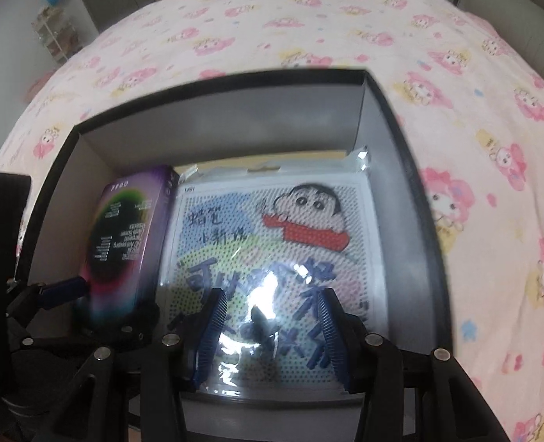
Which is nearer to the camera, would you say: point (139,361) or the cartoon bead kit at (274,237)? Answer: point (139,361)
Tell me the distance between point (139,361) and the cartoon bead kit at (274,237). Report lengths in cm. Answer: 12.2cm
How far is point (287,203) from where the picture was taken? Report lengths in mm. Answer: 180mm
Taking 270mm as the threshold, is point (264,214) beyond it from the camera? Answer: no
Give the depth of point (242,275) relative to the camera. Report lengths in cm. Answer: 16.4cm
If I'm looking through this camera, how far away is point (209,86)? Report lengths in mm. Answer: 172mm
